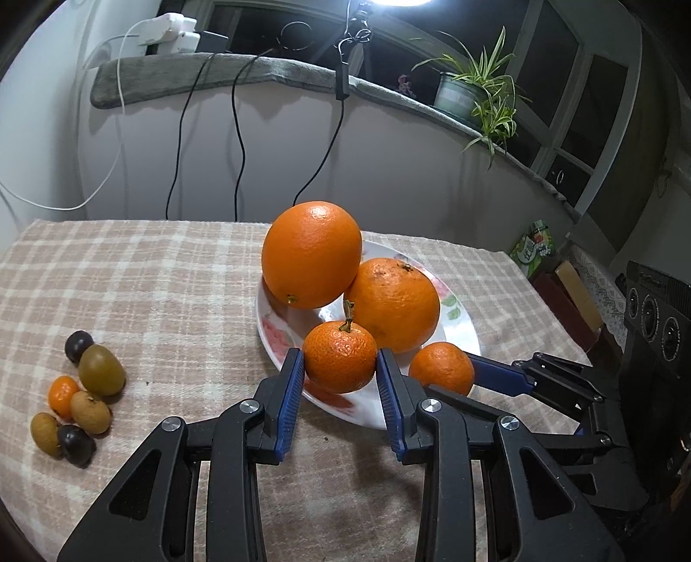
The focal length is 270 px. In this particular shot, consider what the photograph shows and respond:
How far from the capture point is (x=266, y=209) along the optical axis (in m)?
0.469

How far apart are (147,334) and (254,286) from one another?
0.099m

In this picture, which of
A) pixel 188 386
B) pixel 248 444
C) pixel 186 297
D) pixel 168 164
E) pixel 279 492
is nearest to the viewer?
pixel 248 444

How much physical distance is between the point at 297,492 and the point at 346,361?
0.084m

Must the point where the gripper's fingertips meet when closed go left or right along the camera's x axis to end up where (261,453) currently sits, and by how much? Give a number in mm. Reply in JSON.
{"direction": "left", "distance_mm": 23}

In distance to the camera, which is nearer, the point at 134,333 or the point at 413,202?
the point at 134,333

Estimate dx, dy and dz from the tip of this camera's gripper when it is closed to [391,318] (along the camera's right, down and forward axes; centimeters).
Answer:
(3.2, -1.5, 3.4)

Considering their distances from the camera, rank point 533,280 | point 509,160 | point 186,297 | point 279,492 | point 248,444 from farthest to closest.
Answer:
1. point 533,280
2. point 509,160
3. point 186,297
4. point 279,492
5. point 248,444

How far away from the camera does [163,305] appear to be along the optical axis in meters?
0.171

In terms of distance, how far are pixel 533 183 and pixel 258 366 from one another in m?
0.839

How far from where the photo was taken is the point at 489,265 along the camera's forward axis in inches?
15.78

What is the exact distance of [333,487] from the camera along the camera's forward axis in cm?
11.9

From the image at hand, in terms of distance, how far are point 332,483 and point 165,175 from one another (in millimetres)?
482

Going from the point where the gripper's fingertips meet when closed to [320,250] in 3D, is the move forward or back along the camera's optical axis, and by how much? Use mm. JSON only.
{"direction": "forward", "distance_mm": 21}

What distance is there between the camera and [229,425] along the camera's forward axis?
0.220 ft

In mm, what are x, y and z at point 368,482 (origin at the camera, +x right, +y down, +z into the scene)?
(17, 115, 125)

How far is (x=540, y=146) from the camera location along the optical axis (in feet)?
4.521

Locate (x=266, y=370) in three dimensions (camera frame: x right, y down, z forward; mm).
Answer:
(-49, 55, 166)

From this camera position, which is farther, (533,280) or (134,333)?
(533,280)

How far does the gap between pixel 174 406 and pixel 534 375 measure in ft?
0.727

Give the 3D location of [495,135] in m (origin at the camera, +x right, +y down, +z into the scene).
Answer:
(0.275, -0.269, 0.354)

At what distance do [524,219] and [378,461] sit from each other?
2.823 feet

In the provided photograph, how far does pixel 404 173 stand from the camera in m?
0.492

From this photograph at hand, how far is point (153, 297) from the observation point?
0.564 ft

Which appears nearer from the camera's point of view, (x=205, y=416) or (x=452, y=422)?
(x=452, y=422)

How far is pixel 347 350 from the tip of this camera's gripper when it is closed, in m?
0.019

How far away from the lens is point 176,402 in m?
0.127
